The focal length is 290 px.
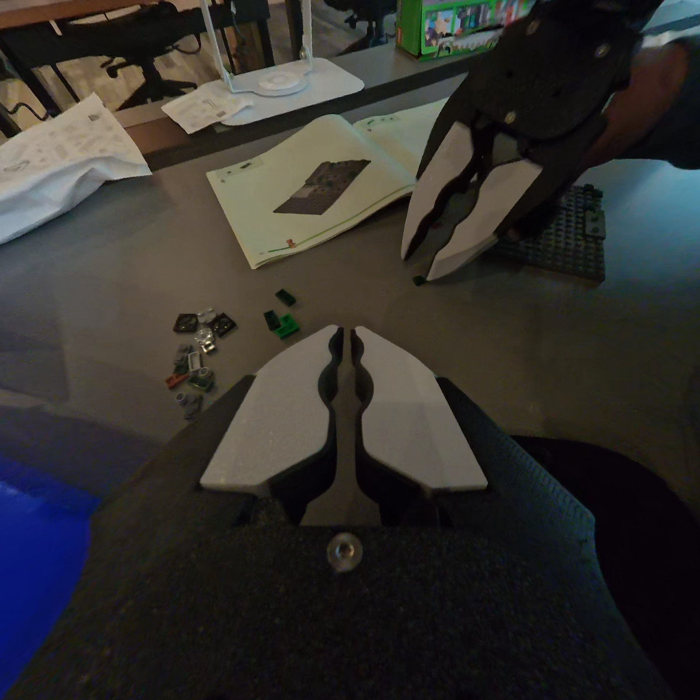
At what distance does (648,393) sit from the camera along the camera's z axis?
189mm

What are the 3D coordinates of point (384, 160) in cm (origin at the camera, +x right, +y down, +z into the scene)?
(3.6, -19.7, 30.5)

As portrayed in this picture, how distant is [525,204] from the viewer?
178 millimetres

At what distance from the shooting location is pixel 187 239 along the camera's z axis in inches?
11.13

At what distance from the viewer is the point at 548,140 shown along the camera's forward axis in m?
0.166

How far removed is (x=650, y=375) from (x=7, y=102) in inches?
154.58

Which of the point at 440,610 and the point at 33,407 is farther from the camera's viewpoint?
the point at 33,407

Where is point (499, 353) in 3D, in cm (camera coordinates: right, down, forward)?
(10.6, 0.2, 20.8)

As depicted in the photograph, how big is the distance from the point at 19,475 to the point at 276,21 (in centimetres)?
434.3

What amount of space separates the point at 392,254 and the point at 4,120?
2.028 meters

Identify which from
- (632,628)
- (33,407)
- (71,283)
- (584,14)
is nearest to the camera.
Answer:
(632,628)

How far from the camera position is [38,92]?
124.5 cm

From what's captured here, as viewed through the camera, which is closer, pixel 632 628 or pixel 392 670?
pixel 392 670

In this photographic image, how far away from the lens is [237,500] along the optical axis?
0.198 ft

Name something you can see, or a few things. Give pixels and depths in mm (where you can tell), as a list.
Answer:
- open instruction booklet [303, 197]: 303 mm
- white paper bag [57, 163]
- green box [447, 22]: 463 mm
- dark grey baseplate [560, 242]: 257 mm
- blue bin [30, 549]: 156 mm

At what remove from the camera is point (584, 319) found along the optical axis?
22.0 centimetres

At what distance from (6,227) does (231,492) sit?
1.276 ft

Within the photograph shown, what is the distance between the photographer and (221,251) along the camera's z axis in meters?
0.272
